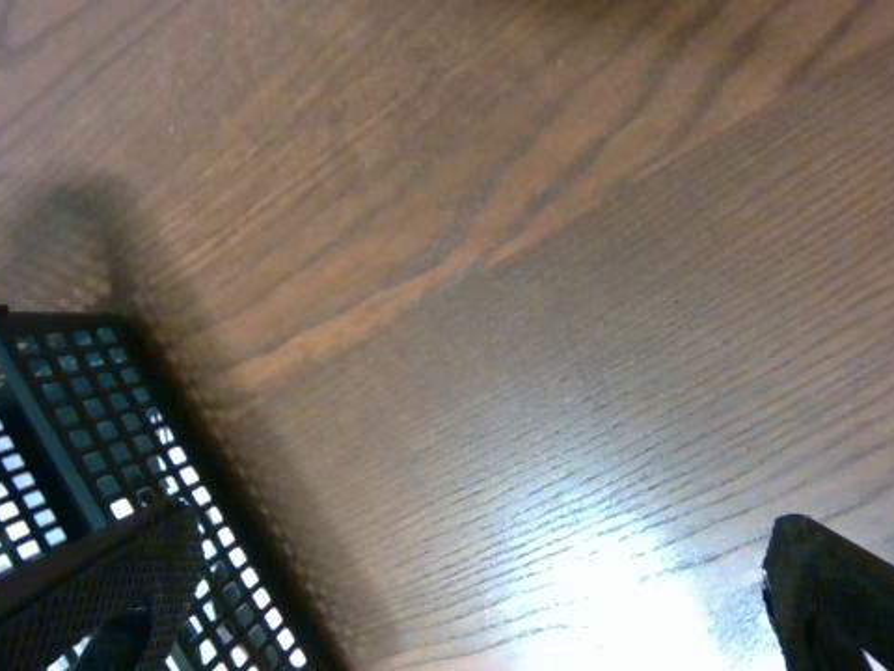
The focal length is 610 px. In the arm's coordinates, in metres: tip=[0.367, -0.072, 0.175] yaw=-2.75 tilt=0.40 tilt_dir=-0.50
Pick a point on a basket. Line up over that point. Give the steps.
Basket: at (47, 437)
Where the gripper would land: (585, 361)
Offset right in the picture ≈ -0.212 m
Offset up in the picture ≈ -0.029 m
Picture right, in the arm's axes = (cos(yaw), sin(yaw)) = (cos(-2.75), sin(-2.75)) = (-0.924, -0.382)
Picture up, in the arm's axes = (-sin(yaw), cos(yaw)) = (0.382, -0.924)
Move = offset right · picture right + offset up · picture up = -0.212 · (-0.924, -0.382) + (-0.029) · (0.382, -0.924) = (0.185, 0.108) m
Goal = tip + move = (0.367, -0.072) + (0.185, 0.108) = (0.552, 0.036) m
Distance to move = √(0.185² + 0.108²) = 0.214 m
Lined up before the move (within 0.02 m)? 0.214 ≥ 0.02, so no
